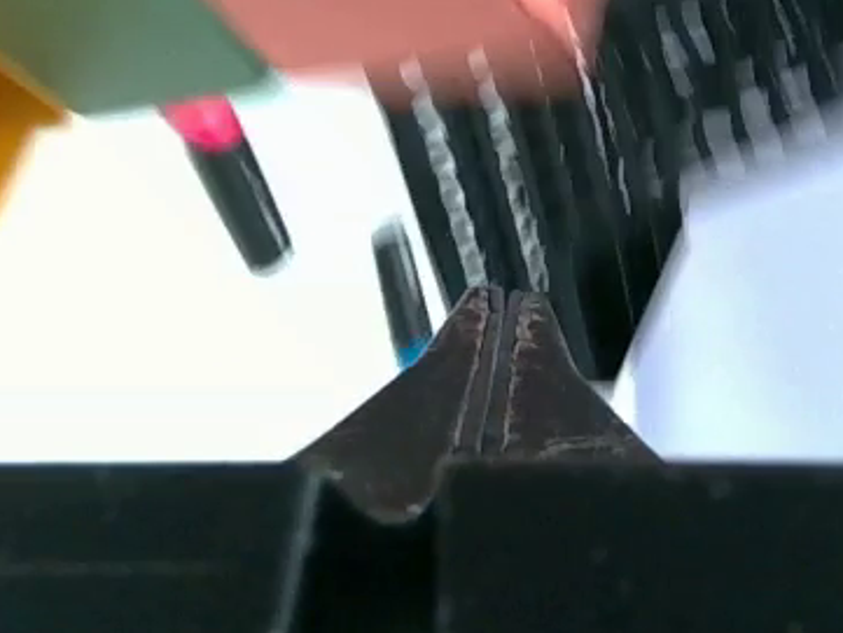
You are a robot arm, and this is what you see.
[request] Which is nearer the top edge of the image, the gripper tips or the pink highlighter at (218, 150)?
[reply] The pink highlighter at (218, 150)
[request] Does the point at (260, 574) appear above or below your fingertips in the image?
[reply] Below
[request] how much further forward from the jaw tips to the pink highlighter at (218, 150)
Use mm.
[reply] 187 millimetres
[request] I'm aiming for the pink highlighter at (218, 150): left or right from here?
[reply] Left
